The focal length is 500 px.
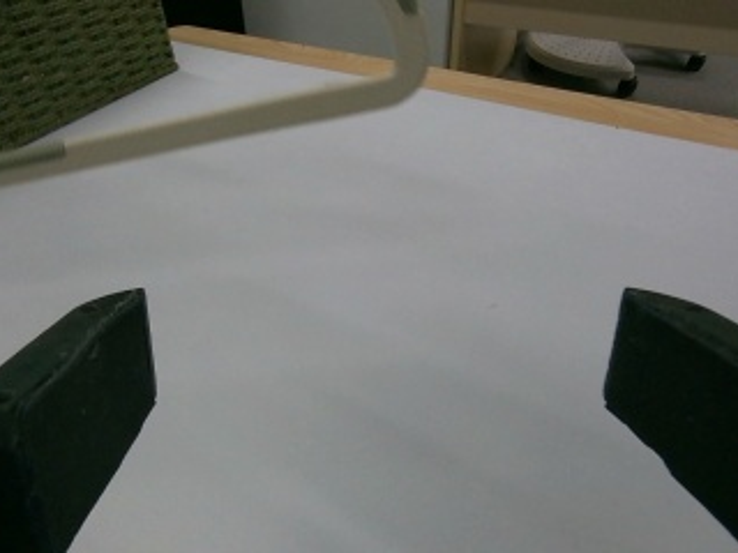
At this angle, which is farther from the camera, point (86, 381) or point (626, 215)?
point (626, 215)

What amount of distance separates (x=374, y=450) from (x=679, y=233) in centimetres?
22.3

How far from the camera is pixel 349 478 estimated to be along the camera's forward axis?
0.200 m

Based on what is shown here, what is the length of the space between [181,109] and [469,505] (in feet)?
1.350

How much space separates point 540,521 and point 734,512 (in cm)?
12.7

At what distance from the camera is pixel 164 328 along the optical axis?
260 millimetres

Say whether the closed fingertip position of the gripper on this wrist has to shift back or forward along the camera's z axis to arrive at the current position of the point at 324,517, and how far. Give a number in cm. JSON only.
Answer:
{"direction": "forward", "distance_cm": 7.6}

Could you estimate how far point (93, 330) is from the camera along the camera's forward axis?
0.235 ft

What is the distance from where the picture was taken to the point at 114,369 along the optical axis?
0.247ft

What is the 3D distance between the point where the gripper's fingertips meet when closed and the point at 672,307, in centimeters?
5.6

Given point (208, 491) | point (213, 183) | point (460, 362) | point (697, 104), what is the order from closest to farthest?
point (208, 491), point (460, 362), point (213, 183), point (697, 104)

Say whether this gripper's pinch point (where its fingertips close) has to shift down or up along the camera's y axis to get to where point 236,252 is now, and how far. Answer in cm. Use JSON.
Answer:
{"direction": "up", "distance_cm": 2.1}

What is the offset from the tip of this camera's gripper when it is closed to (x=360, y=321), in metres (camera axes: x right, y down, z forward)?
(-0.005, 0.017, 0.148)

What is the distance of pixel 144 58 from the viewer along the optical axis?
47.8 cm

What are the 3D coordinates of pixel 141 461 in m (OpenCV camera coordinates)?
(-0.096, 0.079, 0.205)

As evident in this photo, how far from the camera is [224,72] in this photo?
0.509 m

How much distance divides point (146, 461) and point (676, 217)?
320 mm

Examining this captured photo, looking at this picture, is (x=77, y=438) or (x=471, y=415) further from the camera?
(x=471, y=415)

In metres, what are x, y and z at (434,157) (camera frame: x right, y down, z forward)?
(0.048, -0.087, 0.373)

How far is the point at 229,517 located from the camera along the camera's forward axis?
18.9cm

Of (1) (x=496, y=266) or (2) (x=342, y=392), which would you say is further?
(1) (x=496, y=266)

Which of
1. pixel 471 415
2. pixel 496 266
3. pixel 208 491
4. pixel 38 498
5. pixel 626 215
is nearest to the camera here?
pixel 38 498

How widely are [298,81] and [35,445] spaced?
47.4 cm

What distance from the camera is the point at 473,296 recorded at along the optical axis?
0.890 feet

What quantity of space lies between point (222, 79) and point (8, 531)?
1.659ft

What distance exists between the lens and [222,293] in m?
0.277

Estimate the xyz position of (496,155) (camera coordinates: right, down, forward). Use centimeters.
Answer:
(9.2, -8.8, 37.1)
